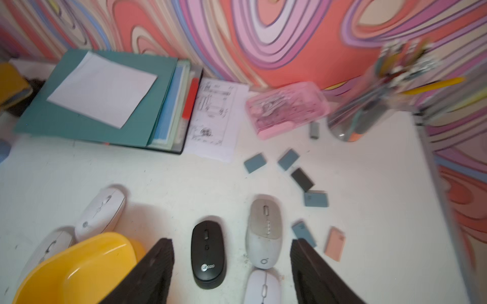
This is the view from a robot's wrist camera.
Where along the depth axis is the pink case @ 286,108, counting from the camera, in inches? 16.9
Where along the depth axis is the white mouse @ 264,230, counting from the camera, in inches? 12.1
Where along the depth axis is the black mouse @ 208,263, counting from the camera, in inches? 11.4
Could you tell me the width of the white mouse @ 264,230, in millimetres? 63
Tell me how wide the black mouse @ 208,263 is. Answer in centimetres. 5.8
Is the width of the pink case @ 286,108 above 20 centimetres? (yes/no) No.
